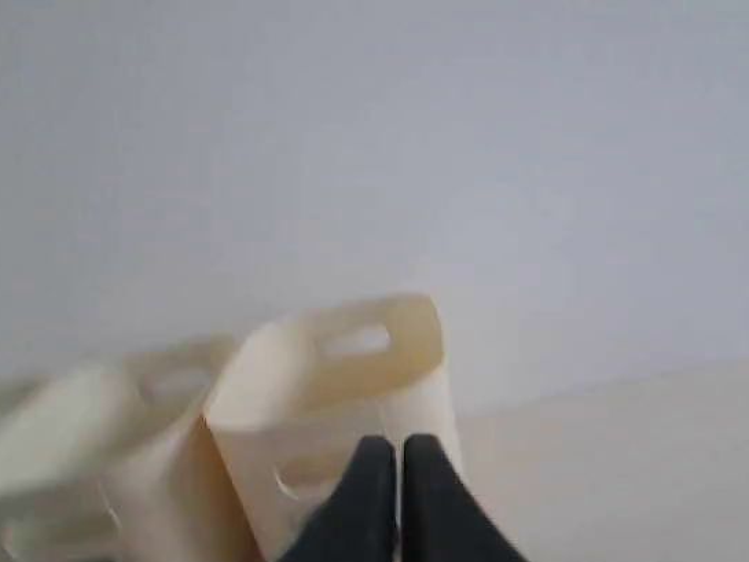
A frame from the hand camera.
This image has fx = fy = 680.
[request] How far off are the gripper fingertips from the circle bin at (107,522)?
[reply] approximately 0.408 metres
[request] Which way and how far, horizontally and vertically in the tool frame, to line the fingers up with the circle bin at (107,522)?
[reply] 0.196 metres to the left; 0.227 metres down
